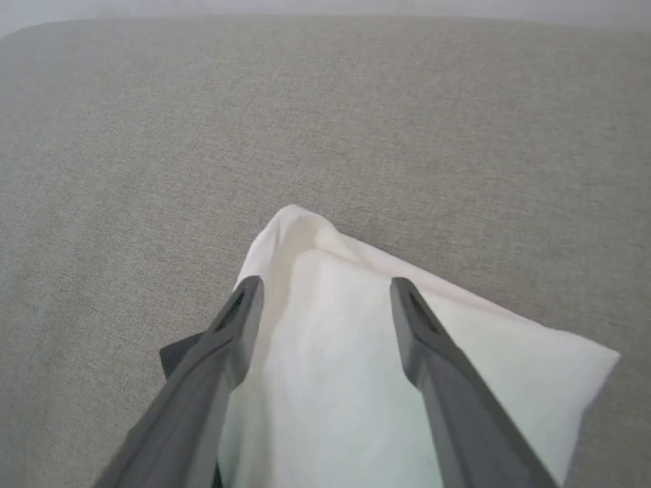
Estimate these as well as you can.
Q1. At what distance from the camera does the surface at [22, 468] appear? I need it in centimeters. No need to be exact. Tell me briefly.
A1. Relative to the camera, the surface at [22, 468] sits at a depth of 20 centimeters.

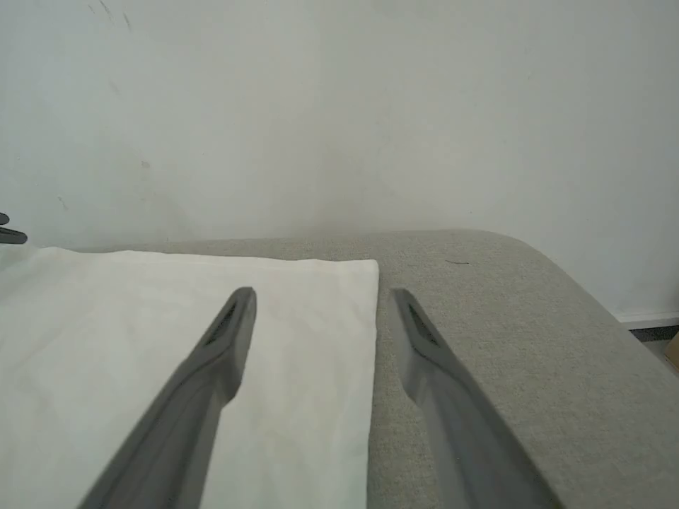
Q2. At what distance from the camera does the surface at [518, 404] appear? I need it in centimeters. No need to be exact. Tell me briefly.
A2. Relative to the camera, the surface at [518, 404] sits at a depth of 20 centimeters.

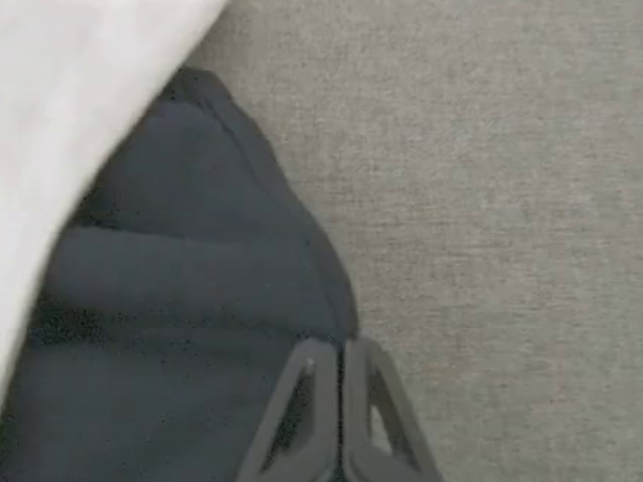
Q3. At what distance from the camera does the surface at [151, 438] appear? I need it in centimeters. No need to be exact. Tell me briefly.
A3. Relative to the camera, the surface at [151, 438] sits at a depth of 14 centimeters.

